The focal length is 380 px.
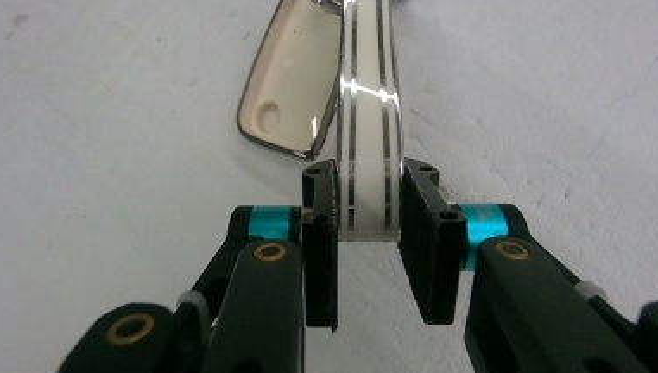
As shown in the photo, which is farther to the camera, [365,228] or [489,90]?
[489,90]

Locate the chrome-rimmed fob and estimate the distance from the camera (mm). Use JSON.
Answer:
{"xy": [291, 82], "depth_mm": 161}

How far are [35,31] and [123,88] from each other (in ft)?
0.212

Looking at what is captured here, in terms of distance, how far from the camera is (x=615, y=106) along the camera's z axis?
0.461 feet

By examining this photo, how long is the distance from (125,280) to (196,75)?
0.093m

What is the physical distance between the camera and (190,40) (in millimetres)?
173

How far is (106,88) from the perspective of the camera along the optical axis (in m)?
0.173

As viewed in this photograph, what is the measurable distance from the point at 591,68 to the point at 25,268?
24.6cm

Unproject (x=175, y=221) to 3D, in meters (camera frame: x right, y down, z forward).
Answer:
(-0.063, 0.015, 0.154)

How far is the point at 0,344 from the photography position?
153mm

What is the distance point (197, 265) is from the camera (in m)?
0.149

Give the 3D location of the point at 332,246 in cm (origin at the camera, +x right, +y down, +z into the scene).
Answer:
(0.1, 1.2, 7.4)

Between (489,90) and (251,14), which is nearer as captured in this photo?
(489,90)

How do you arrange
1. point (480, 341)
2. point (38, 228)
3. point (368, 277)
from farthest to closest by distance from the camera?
point (38, 228) → point (368, 277) → point (480, 341)

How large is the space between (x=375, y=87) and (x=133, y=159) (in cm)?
11.9

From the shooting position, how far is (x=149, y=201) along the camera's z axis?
0.518 feet

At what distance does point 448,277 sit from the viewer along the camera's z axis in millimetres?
75

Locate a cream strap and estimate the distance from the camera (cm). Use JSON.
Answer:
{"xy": [365, 144], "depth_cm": 9.1}

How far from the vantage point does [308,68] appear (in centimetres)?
16.1
